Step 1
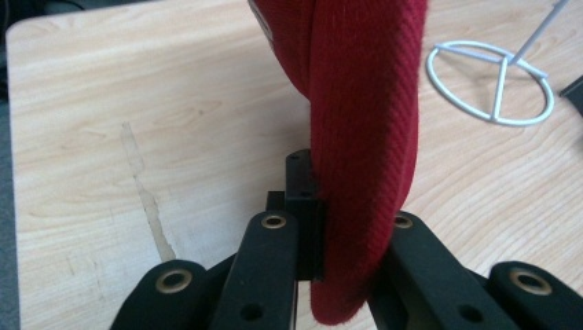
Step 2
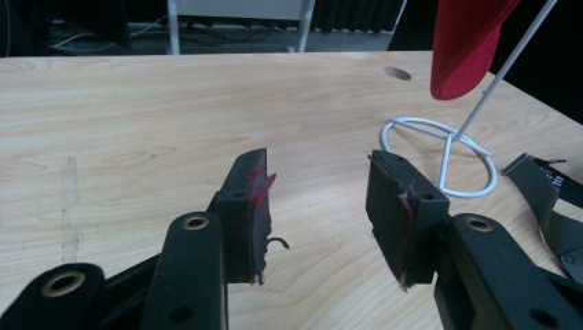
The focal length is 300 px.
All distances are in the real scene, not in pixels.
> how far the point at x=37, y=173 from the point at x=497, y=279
approximately 0.294 m
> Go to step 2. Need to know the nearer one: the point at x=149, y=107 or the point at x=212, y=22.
the point at x=149, y=107
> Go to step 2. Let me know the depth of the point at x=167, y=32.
approximately 1.836 m
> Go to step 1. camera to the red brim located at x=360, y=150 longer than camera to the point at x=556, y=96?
no
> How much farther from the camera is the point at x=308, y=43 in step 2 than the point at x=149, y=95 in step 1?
1.951 m
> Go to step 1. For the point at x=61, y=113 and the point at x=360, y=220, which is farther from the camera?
the point at x=61, y=113
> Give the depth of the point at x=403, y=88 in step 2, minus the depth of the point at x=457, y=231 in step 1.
0.253 m
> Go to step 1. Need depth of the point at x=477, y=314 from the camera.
approximately 0.048 m
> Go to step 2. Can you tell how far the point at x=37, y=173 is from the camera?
approximately 0.230 m
